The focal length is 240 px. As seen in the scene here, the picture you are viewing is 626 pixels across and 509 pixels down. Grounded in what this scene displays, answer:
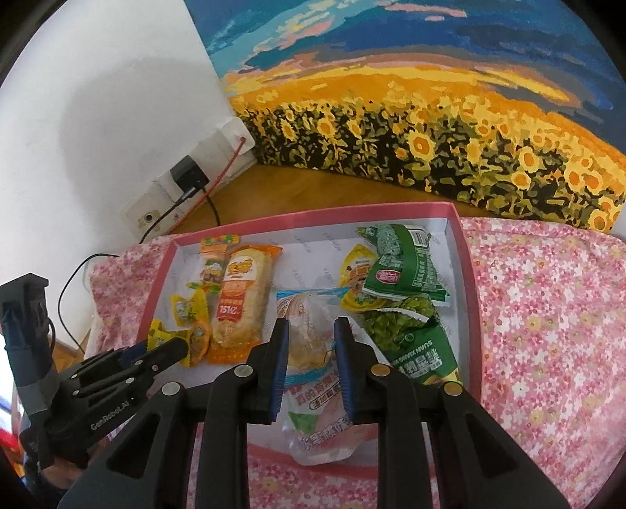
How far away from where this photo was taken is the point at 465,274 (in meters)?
0.130

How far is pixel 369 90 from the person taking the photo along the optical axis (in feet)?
0.581

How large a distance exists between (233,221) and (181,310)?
0.153 metres

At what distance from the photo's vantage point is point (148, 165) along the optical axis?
0.282 metres

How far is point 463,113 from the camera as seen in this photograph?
5.51 inches

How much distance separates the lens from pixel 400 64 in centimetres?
13.8

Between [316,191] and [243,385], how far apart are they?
257mm

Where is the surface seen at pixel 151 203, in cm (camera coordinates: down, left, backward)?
(-9.5, 25.8, -31.2)

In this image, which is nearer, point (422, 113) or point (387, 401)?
point (387, 401)

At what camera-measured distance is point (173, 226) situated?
0.350 m

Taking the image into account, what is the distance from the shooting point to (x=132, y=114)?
0.726ft

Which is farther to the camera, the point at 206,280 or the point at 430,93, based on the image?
the point at 206,280

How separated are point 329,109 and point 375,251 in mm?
171

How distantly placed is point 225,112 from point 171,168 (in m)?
0.121

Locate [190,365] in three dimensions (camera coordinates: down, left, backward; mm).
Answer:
(90, 109, -178)

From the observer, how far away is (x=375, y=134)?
8.45 inches

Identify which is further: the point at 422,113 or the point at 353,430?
the point at 422,113
